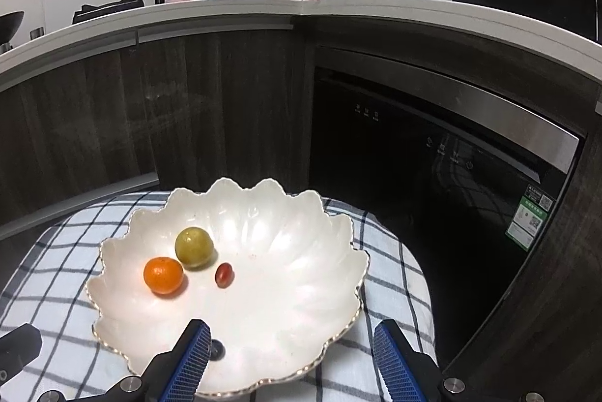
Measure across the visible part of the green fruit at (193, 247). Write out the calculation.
True span ≈ 4.8 cm
Edge pixels: (179, 233), (208, 261)
Span in pixels = sqrt((208 - 179)^2 + (261 - 233)^2) = 40 px
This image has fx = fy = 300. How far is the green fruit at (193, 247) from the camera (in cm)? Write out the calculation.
Distance from the camera = focal length * true span / span in pixels = 300 * 4.8 / 40 = 36.0 cm
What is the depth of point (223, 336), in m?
0.287
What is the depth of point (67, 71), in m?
0.412
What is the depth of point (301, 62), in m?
0.660
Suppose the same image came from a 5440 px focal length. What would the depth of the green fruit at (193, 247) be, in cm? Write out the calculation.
Distance from the camera = focal length * true span / span in pixels = 5440 * 4.8 / 40 = 652.8 cm
